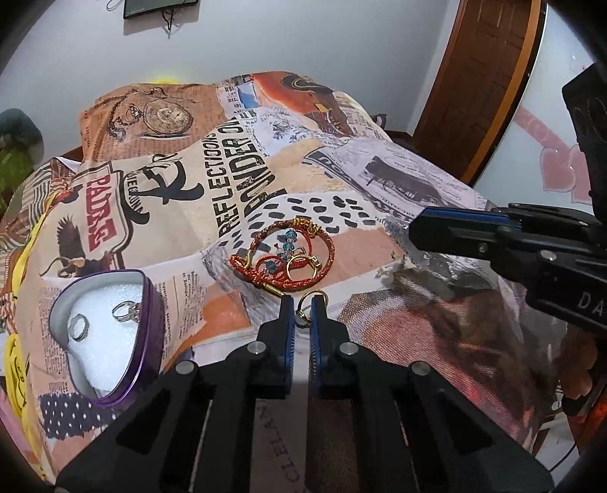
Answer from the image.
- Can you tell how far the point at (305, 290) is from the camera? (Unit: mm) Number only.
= 141
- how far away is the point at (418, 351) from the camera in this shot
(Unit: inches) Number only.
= 4
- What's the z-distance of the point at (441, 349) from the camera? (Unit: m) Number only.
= 0.11
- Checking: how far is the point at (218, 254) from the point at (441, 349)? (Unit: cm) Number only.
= 17
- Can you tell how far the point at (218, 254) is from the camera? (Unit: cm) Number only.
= 17
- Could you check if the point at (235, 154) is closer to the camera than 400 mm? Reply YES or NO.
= YES.
